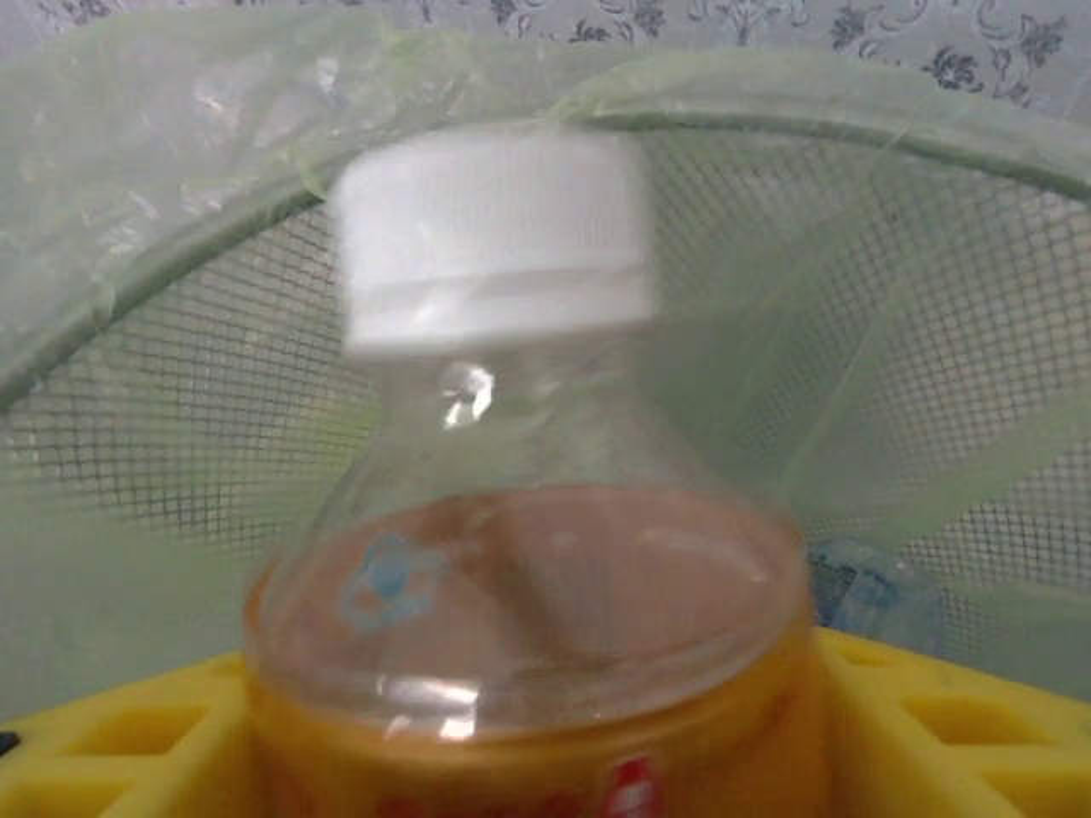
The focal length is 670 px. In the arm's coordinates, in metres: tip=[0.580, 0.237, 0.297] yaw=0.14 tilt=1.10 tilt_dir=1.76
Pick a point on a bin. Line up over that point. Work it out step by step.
Bin: pixel (819, 154)
Spot straight below the gripper: (555, 661)
Gap right in the image ~ 0.058 m
Gap up in the image ~ 0.099 m
Image right, in the arm's axes = (cos(yaw), sin(yaw)) = (cos(0.14), sin(0.14)) = (0.990, 0.140)
Image up, in the arm's axes = (-sin(yaw), cos(yaw)) = (-0.140, 0.990)
Move = gap right * image right + gap up * image up = 0.058 * (0.990, 0.140) + 0.099 * (-0.140, 0.990) = (0.044, 0.106) m
Target = tip + move = (0.580, 0.237) + (0.044, 0.106) = (0.624, 0.343) m
Distance to move = sqrt(0.044**2 + 0.106**2) = 0.115 m
Lined up already (within 0.02 m)? 0.115 >= 0.02, so no
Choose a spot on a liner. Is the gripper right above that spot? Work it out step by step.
Liner: pixel (173, 154)
Spot straight below the gripper: (555, 661)
Gap right in the image ~ -0.069 m
Gap up in the image ~ 0.086 m
Image right, in the arm's axes = (cos(yaw), sin(yaw)) = (cos(0.14), sin(0.14)) = (0.990, 0.140)
Image up, in the arm's axes = (-sin(yaw), cos(yaw)) = (-0.140, 0.990)
Move = gap right * image right + gap up * image up = -0.069 * (0.990, 0.140) + 0.086 * (-0.140, 0.990) = (-0.080, 0.075) m
Target = tip + move = (0.580, 0.237) + (-0.080, 0.075) = (0.500, 0.312) m
Distance to move = sqrt((-0.080)**2 + 0.075**2) = 0.110 m
Lined up (within 0.02 m)? 0.110 >= 0.02, so no
